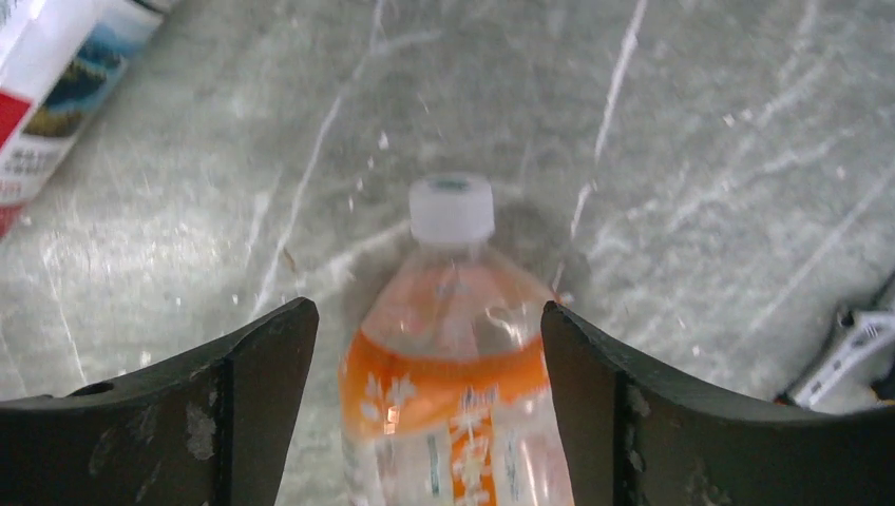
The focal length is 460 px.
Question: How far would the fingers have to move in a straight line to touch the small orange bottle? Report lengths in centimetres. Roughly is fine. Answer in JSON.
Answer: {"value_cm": 6}

